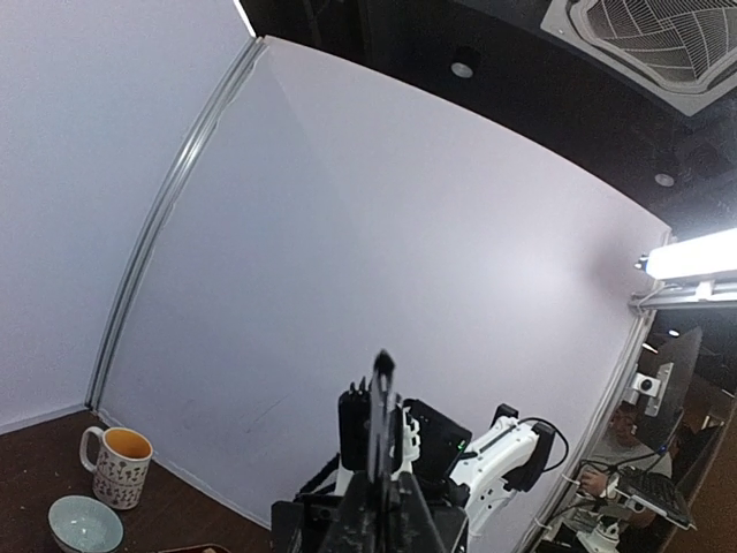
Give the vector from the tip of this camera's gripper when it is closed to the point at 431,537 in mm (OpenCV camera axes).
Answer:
(9, -5, -30)

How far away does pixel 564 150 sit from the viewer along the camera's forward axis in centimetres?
270.0

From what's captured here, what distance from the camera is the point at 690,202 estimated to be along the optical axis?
2.207m

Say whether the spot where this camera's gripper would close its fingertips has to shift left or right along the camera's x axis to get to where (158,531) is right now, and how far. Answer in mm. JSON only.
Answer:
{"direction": "left", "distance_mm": 365}

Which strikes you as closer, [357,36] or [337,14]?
[337,14]

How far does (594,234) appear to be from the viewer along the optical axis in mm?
722

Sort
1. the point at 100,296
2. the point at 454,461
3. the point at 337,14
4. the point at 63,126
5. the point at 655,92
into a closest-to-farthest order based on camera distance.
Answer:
the point at 454,461, the point at 63,126, the point at 100,296, the point at 655,92, the point at 337,14

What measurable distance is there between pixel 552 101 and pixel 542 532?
255.8 cm

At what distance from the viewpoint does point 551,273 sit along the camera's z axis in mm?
723

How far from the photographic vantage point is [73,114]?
0.433 m

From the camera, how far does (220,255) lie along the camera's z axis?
0.753 m

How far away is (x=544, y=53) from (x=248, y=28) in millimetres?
1914

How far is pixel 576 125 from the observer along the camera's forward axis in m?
2.351

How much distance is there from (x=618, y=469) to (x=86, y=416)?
3.705 feet

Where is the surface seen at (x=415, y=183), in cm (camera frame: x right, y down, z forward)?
(7.1, -20.5, 74.5)

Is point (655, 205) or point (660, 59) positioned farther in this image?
point (655, 205)

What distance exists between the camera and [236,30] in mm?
708

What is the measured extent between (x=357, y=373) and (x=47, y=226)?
62.4 cm

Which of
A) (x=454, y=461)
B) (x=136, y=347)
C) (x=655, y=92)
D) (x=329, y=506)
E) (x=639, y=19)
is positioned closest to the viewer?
(x=329, y=506)

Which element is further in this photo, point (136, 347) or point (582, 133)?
point (582, 133)

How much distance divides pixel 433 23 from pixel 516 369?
237.8 centimetres

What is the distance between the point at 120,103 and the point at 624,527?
191.1 centimetres

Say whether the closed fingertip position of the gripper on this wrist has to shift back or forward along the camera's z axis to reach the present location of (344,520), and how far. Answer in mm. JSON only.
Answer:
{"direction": "back", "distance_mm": 24}

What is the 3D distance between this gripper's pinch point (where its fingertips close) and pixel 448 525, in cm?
12.3

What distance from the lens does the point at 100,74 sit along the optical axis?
0.444m

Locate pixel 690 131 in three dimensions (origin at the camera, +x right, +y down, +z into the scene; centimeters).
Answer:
(187.3, -93.8, 168.6)

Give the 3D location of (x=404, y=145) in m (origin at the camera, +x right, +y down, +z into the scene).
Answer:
(0.052, -0.288, 0.751)
